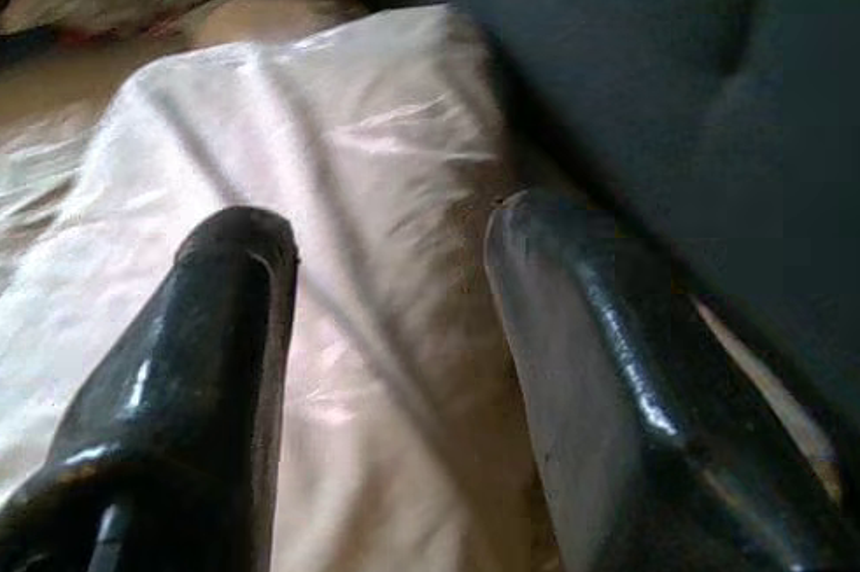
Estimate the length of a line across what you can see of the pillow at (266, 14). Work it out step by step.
Real span: about 22.7 cm
Endpoints: (179, 27), (358, 2)
Apparent span = sqrt((358 - 179)^2 + (27 - 2)^2) = 181 px
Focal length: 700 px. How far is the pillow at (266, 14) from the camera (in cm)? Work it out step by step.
Depth = focal length * real span / apparent span = 700 * 22.7 / 181 = 87.8 cm
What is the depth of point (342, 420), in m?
0.325
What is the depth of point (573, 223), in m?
0.081
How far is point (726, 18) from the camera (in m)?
0.385
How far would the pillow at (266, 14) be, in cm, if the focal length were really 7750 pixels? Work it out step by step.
Depth = focal length * real span / apparent span = 7750 * 22.7 / 181 = 972.0 cm
